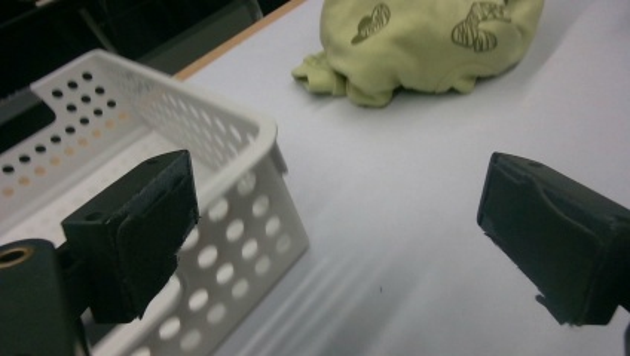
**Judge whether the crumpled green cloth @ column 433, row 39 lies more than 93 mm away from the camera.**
Yes.

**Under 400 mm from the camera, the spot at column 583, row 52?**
Yes.

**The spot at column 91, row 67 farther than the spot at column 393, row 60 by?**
~86 mm.

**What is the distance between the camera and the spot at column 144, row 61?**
~1604 mm.

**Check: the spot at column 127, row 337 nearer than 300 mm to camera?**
Yes.

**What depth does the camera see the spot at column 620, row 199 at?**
~150 mm.

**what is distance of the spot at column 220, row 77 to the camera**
~381 mm.

